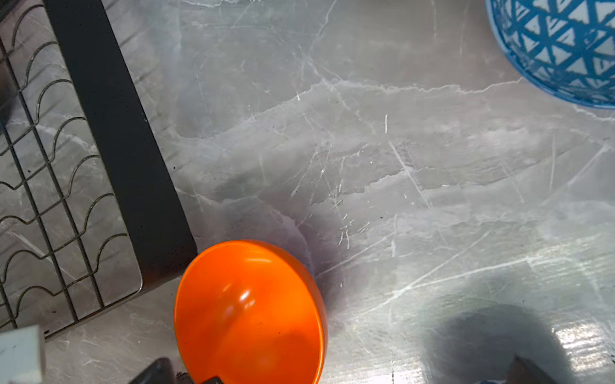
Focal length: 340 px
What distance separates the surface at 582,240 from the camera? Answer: About 19.0 centimetres from the camera.
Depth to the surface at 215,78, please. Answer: Maybe 28.5 centimetres.
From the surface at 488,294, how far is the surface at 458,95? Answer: roughly 12.6 centimetres
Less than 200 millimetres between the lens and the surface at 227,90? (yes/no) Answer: no
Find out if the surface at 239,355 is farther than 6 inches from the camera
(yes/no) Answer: yes
